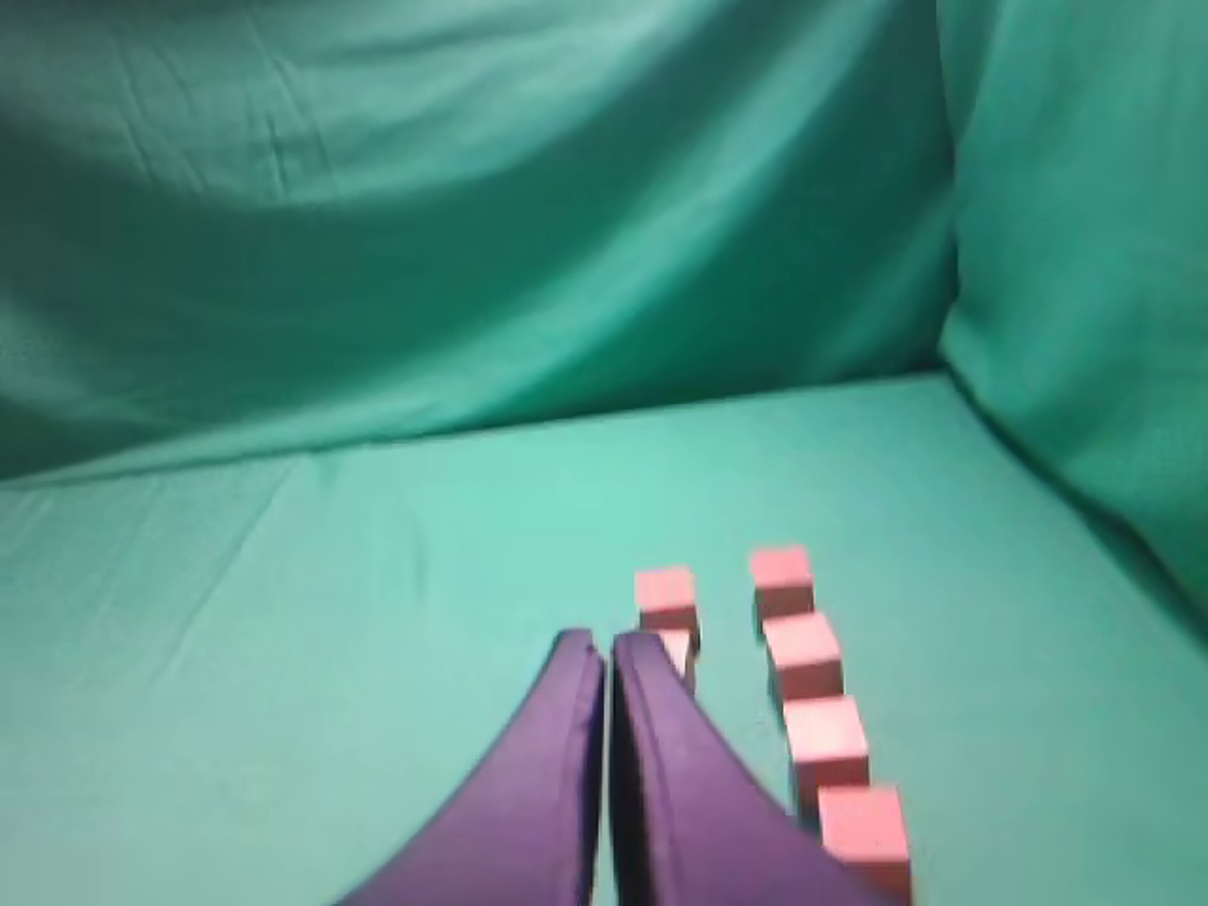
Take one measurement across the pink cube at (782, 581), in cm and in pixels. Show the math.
Real size ≈ 2.9 cm
Edges: (755, 586), (812, 576)
Size in pixels = √((812 − 755)² + (586 − 576)²) = 58 px
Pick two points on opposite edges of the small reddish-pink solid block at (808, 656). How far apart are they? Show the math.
Real size ≈ 3.0 cm
Edges: (773, 662), (840, 651)
Size in pixels = √((840 − 773)² + (662 − 651)²) = 68 px
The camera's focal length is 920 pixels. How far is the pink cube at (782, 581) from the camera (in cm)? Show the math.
Distance from the camera = focal length × real size ÷ size in pixels = 920 × 2.9 ÷ 58 = 46.0 cm
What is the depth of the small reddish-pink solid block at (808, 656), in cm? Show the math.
Distance from the camera = focal length × real size ÷ size in pixels = 920 × 3.0 ÷ 68 = 40.6 cm
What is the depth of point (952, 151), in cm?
64.4
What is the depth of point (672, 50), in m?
0.620
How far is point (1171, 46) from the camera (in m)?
0.385
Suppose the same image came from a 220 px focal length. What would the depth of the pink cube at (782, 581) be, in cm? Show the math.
Distance from the camera = focal length × real size ÷ size in pixels = 220 × 2.9 ÷ 58 = 11.0 cm
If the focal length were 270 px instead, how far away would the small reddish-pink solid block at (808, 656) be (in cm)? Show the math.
Distance from the camera = focal length × real size ÷ size in pixels = 270 × 3.0 ÷ 68 = 11.9 cm
